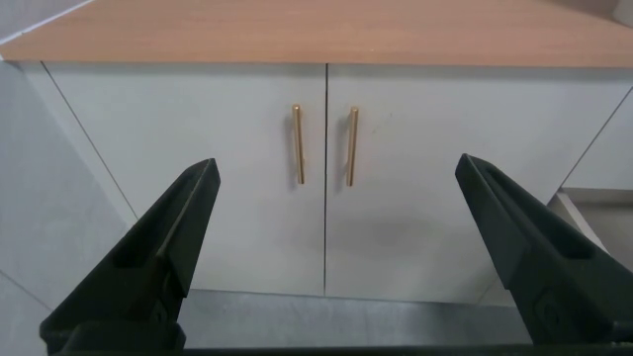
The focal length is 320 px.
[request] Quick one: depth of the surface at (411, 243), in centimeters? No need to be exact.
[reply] 65 cm
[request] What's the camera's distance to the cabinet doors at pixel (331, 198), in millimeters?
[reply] 568 mm
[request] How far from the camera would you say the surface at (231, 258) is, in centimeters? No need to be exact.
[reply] 71 cm
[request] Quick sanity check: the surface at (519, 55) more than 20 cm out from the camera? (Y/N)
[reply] Y
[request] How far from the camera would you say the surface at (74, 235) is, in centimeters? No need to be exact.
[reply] 53 cm
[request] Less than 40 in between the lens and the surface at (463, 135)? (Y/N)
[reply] Y
